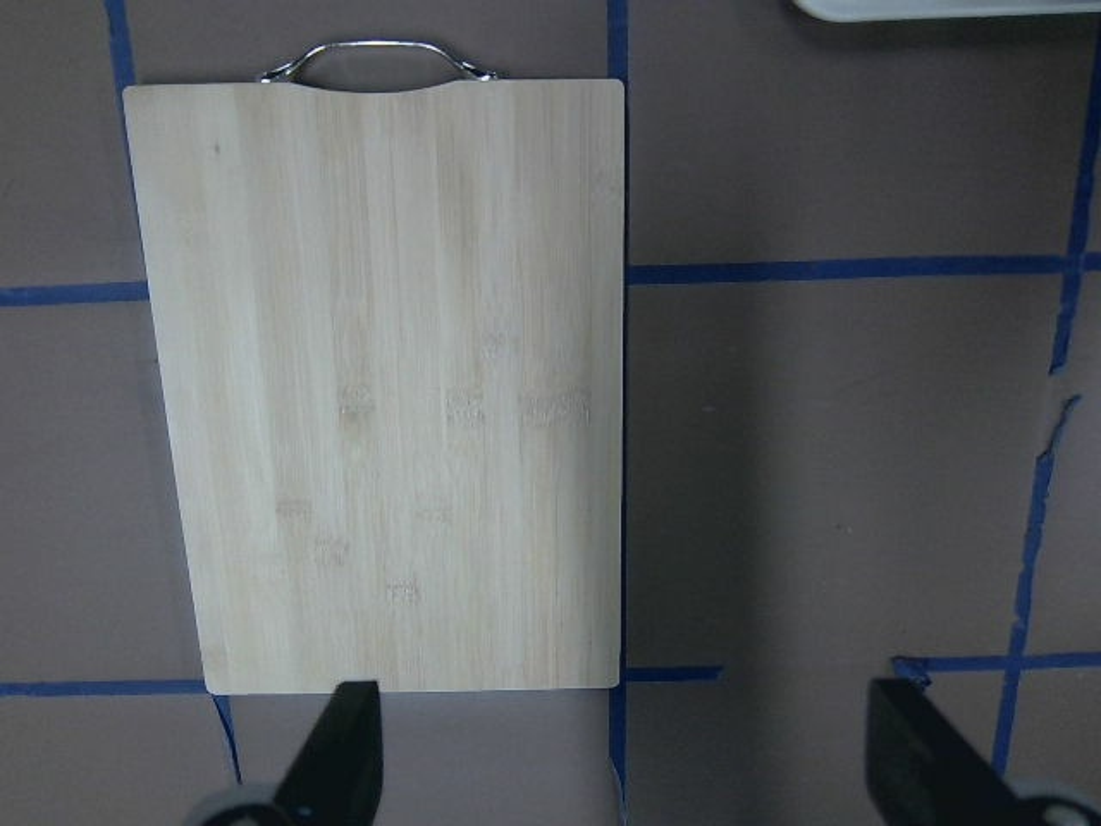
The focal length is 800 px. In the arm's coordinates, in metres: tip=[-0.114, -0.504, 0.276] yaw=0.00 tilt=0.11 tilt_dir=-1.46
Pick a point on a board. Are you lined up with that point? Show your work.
Board: at (384, 271)
Where the gripper would land: (574, 411)
Gap right in the picture ~ -0.095 m
Gap up in the picture ~ 0.076 m
Picture right, in the arm's axes = (cos(yaw), sin(yaw)) = (cos(0.00), sin(0.00)) = (1.000, 0.000)
Picture up, in the arm's axes = (-sin(yaw), cos(yaw)) = (0.000, 1.000)
Move = gap right * picture right + gap up * picture up = -0.095 * (1.000, 0.000) + 0.076 * (0.000, 1.000) = (-0.095, 0.076) m
New position = tip + move = (-0.114, -0.504) + (-0.095, 0.076) = (-0.209, -0.428) m
Length of the move = sqrt((-0.095)**2 + 0.076**2) = 0.122 m
Lined up (within 0.02 m)? 0.122 >= 0.02, so no
